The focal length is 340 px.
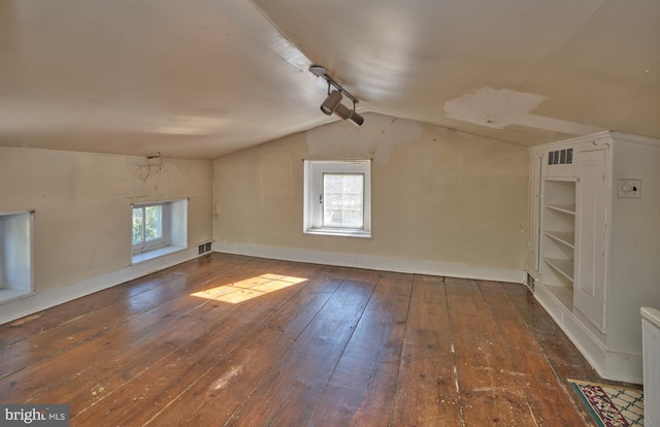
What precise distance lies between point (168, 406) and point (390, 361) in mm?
1279

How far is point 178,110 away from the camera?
247cm

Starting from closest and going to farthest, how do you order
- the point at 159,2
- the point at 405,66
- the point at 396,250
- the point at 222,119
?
1. the point at 159,2
2. the point at 405,66
3. the point at 222,119
4. the point at 396,250

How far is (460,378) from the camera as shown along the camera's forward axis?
2.01 metres

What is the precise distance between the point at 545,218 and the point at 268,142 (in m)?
3.33

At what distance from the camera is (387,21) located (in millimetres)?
1265

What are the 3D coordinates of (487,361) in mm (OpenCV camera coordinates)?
(996, 937, 2180)

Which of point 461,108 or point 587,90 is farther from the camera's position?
point 461,108

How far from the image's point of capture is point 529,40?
3.86 feet

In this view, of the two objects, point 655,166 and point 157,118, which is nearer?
point 655,166

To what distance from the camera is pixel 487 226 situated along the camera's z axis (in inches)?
150

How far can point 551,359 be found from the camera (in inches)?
87.0

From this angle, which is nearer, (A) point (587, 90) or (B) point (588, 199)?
(A) point (587, 90)

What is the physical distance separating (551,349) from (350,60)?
7.53 feet

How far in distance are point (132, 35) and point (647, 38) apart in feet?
5.83

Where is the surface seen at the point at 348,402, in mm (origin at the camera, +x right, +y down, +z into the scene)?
(93, 979, 1781)

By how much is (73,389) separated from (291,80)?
7.34 ft

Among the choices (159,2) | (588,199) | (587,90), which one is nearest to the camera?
(159,2)

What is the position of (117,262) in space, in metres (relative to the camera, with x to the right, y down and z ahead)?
(-2.22, 0.51, 3.58)

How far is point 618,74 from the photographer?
126 cm

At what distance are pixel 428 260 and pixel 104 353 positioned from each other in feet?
10.5

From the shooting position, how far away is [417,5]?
109 centimetres

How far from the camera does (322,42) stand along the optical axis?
67.3 inches
